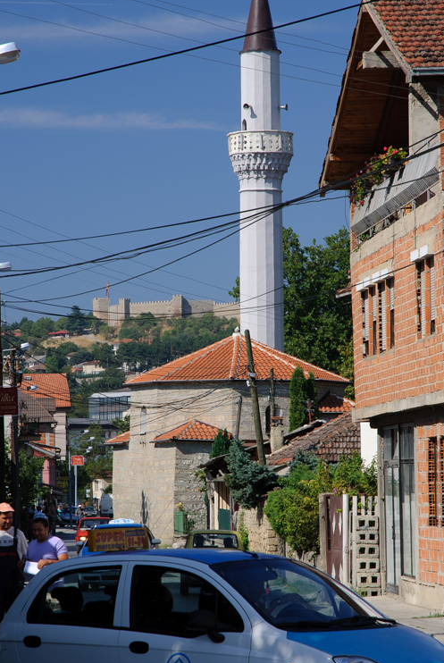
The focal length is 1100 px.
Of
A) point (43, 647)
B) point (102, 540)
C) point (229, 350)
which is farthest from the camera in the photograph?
point (229, 350)

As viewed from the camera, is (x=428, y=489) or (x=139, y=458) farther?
(x=139, y=458)

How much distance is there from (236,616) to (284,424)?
54139mm

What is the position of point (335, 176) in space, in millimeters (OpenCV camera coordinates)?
(2821, -3852, 27509)

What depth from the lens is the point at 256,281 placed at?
7658cm

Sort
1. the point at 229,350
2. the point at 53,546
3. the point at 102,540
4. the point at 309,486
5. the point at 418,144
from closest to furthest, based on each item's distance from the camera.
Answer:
the point at 53,546 → the point at 418,144 → the point at 102,540 → the point at 309,486 → the point at 229,350

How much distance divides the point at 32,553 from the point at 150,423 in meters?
56.6

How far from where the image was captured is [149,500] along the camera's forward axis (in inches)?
2678

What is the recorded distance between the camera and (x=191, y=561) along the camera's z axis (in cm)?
795

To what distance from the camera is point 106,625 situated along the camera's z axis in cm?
804

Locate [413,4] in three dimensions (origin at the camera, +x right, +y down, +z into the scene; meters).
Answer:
(3.82, -6.54, 22.17)

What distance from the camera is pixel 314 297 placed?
2939 inches

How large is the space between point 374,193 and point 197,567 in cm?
1759

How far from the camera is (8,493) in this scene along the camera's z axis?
5764cm

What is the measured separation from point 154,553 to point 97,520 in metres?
45.3

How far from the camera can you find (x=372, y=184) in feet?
82.3

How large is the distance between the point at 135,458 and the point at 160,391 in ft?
16.9

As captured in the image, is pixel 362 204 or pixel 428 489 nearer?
pixel 428 489

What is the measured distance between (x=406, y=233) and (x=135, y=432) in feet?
168

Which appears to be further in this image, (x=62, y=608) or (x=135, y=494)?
(x=135, y=494)

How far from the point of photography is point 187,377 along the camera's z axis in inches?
2666

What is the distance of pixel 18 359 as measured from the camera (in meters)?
55.3

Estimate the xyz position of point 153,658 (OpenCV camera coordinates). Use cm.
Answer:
(-48, 230, 773)
